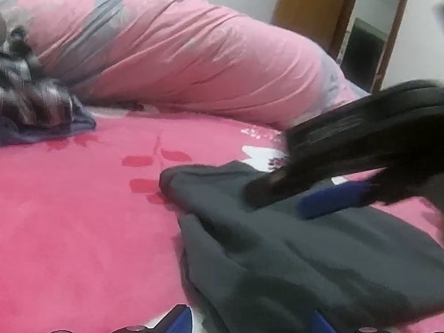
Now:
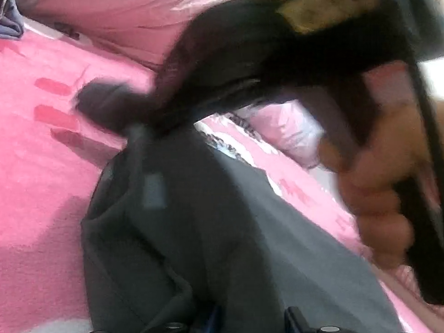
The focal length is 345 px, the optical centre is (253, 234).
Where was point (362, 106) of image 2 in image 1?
moved
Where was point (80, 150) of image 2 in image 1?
[172, 205]
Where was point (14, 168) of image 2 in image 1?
[126, 230]
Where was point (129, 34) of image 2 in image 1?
[186, 92]
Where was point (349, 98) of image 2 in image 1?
moved
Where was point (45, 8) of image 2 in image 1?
[105, 94]
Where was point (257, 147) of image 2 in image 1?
hidden
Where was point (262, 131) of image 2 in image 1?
hidden
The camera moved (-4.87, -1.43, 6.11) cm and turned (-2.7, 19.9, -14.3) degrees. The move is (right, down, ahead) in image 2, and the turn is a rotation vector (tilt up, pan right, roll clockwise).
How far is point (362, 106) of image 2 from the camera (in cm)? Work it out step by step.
Same point in image 1: it moved, so can't triangulate
Depth ≈ 11.7 cm
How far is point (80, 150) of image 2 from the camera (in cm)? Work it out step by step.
Same point in image 1: (172, 205)
Lens distortion: too large to triangulate
Depth ≈ 22.0 cm
